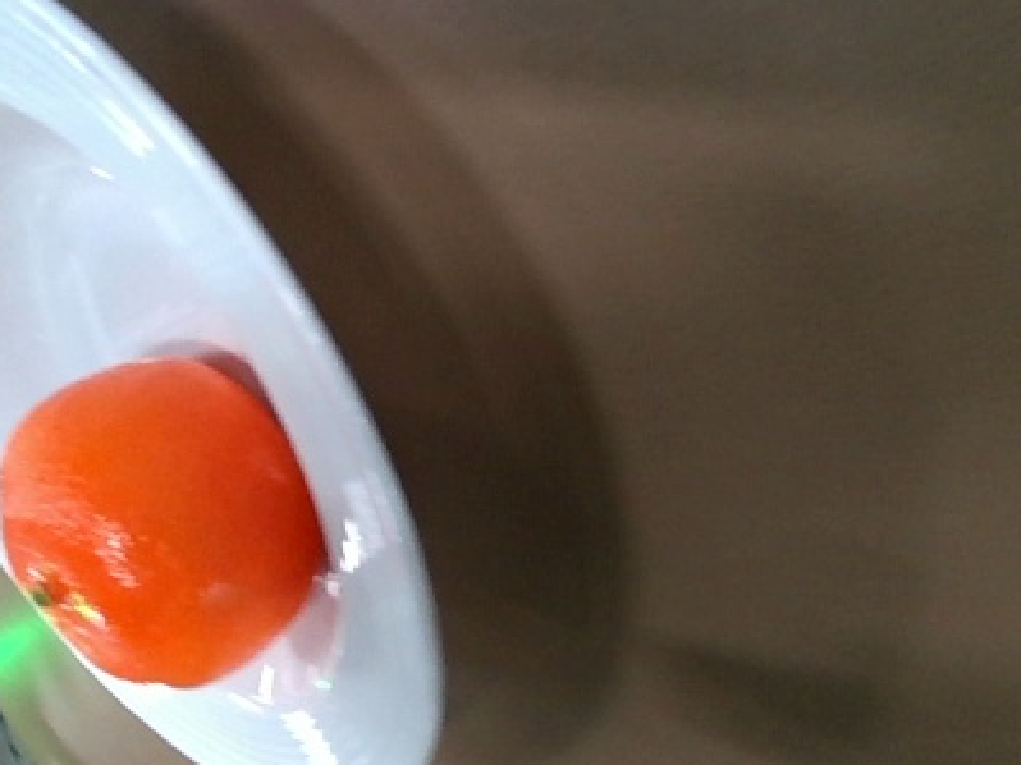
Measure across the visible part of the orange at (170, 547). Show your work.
Real size ≈ 7.0 cm
Edges: (86, 379), (232, 670)
Apparent size = √((232 − 86)² + (670 − 379)²) = 326 px
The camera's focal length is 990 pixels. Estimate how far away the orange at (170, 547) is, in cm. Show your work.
Depth = focal length × real size / apparent size = 990 × 7.0 / 326 = 21.3 cm
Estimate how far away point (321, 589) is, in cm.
22.4
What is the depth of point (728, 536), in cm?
16.2
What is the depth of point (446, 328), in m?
0.182
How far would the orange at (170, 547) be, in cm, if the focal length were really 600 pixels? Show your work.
Depth = focal length × real size / apparent size = 600 × 7.0 / 326 = 12.9 cm
